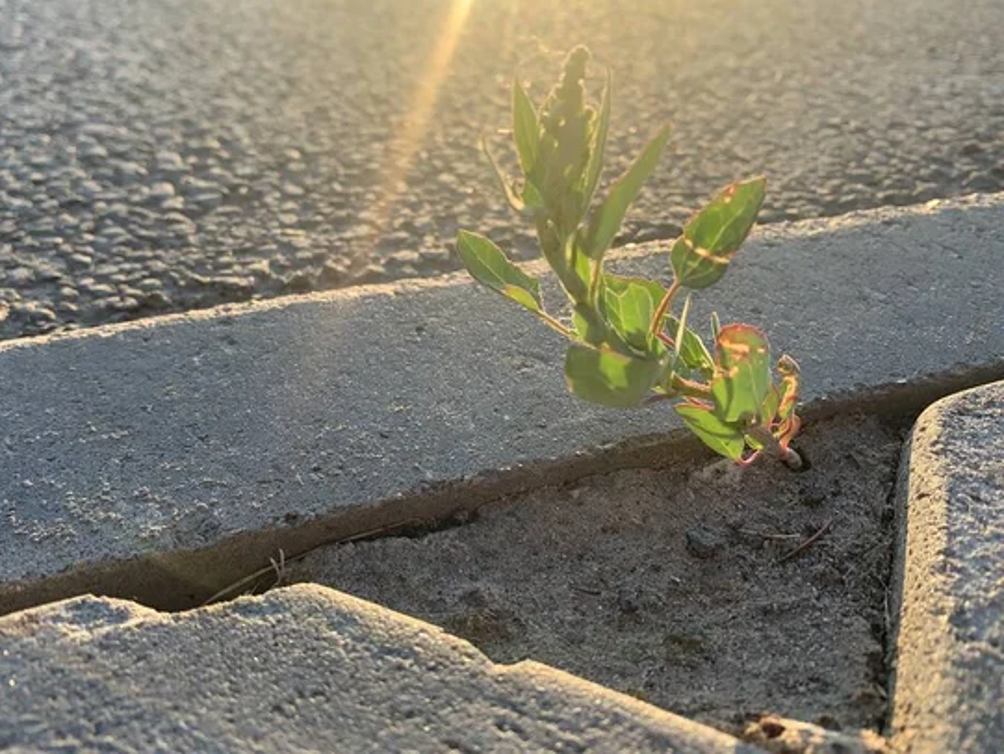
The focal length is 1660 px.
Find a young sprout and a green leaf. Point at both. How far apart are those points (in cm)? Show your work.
Young sprout: pixel (628, 307), depth ≈ 38.5 cm
Green leaf: pixel (598, 143), depth ≈ 35.7 cm
Difference in the image plane ≈ 3.6 cm
Depth difference = 38.5 - 35.7 = 2.8 cm
Straight-line distance = √(difference in the image plane² + depth difference²) = √(3.6² + 2.8²) = 4.6 cm
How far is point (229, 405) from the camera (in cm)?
45.9
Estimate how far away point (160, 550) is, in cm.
41.2
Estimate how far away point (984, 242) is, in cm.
52.8
